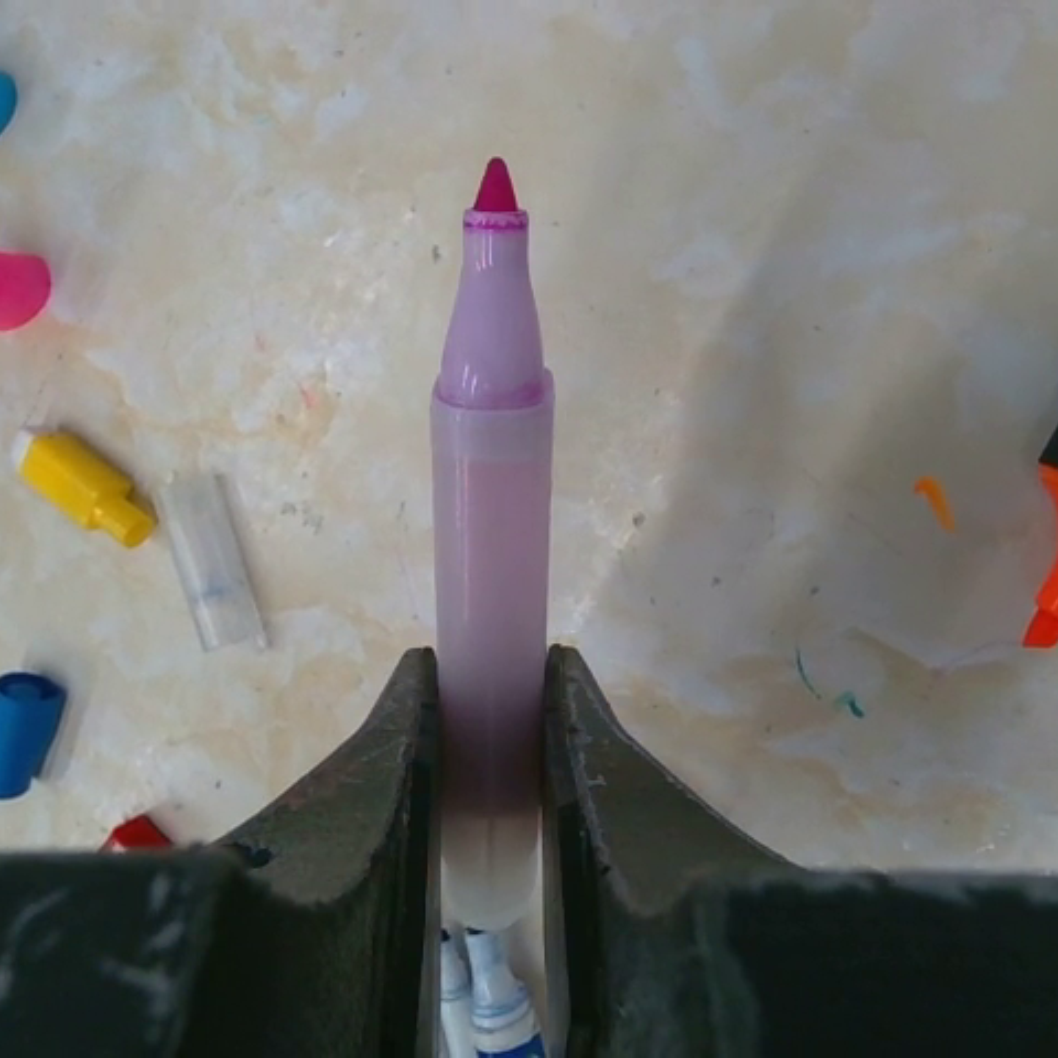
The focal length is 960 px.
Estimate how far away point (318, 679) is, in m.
0.221
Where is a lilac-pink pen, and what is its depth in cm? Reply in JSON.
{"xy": [490, 408], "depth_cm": 10.4}
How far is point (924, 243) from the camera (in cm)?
16.5
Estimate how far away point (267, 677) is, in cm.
22.6
